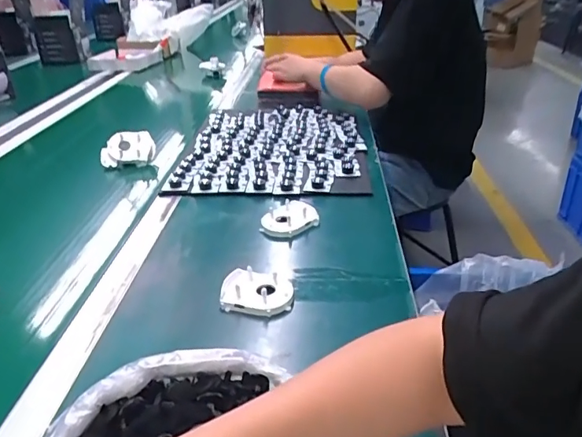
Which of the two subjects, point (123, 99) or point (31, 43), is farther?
point (31, 43)

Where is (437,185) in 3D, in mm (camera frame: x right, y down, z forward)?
(368, -84, 1225)

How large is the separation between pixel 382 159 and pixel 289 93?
0.958ft

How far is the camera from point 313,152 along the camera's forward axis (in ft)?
3.042

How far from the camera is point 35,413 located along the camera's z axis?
468mm

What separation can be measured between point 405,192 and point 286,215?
611mm

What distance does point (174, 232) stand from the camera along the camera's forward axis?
2.333 feet

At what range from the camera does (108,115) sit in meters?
1.544

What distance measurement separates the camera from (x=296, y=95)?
124.3 centimetres

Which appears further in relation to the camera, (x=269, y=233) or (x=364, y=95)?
(x=364, y=95)

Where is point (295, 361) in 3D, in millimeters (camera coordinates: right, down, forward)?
(4, 146, 500)

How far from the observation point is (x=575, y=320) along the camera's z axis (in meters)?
0.254

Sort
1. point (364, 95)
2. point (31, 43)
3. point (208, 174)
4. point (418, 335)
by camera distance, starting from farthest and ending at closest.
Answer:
point (31, 43), point (364, 95), point (208, 174), point (418, 335)

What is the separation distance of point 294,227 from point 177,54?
131.2cm

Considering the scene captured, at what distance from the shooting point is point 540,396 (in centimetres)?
27.4

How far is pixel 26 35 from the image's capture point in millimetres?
1785

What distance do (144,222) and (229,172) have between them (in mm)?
177

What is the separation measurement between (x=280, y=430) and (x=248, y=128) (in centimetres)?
82.1

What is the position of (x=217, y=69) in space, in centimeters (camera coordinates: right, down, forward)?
(-21.9, -44.4, 145.6)

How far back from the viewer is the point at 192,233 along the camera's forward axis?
0.710 metres

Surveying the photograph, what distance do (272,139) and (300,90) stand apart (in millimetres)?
303

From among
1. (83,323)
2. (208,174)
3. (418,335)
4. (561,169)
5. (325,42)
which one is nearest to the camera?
(418,335)

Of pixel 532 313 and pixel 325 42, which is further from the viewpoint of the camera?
pixel 325 42
